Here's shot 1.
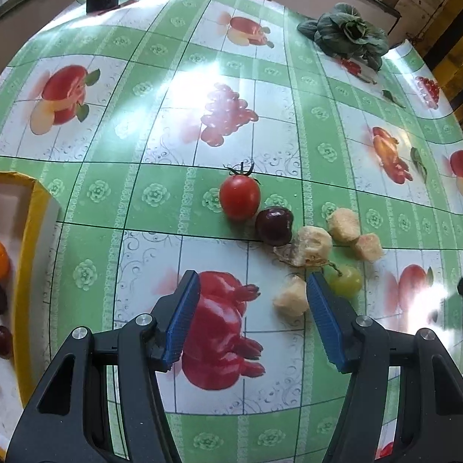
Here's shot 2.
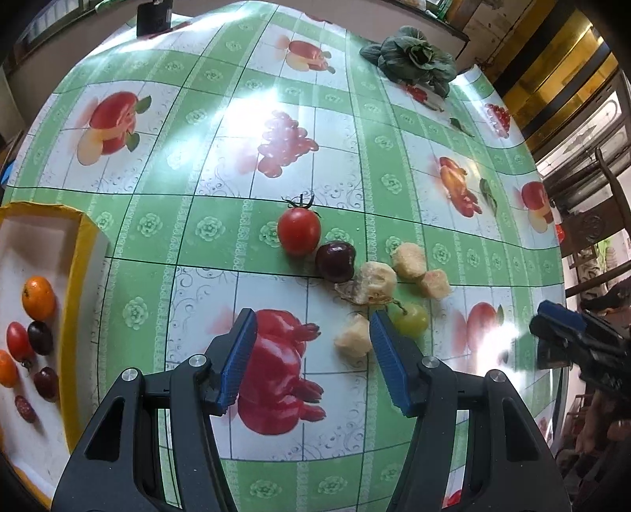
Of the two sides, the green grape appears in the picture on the right.
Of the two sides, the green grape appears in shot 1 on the right.
